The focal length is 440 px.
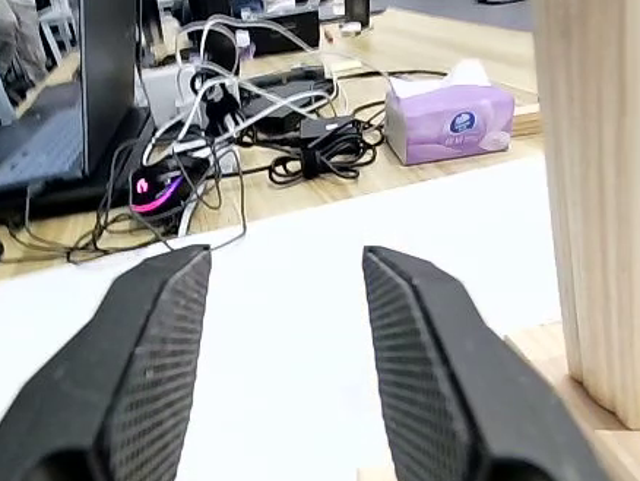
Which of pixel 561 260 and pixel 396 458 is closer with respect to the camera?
pixel 396 458

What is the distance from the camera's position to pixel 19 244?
0.422 m

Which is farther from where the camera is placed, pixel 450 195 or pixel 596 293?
pixel 450 195

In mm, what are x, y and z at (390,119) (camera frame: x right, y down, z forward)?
(82, -143, 530)

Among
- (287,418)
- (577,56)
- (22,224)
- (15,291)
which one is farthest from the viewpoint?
(22,224)

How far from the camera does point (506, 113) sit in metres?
0.505

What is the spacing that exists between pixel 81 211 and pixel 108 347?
1.531 feet

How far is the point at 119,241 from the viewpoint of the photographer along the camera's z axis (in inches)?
16.09

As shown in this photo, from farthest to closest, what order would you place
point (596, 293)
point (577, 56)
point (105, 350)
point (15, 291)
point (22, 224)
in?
point (22, 224)
point (15, 291)
point (596, 293)
point (577, 56)
point (105, 350)

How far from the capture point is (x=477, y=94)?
504 mm

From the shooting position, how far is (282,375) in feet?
0.885

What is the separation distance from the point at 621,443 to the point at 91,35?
1.795 feet

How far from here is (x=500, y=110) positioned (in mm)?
502

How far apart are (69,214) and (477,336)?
497mm

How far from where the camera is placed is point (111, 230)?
0.424m

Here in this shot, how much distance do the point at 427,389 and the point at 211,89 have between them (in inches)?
22.17

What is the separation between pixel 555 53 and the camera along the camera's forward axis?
142mm

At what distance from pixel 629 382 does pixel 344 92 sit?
63.5 cm

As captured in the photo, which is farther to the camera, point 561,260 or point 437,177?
point 437,177

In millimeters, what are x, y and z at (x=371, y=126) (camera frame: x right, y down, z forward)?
(68, -152, 597)

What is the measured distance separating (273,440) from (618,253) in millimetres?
180

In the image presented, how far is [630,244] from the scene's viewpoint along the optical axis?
16.0 cm

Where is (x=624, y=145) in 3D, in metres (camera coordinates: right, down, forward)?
(0.092, -0.029, 0.141)
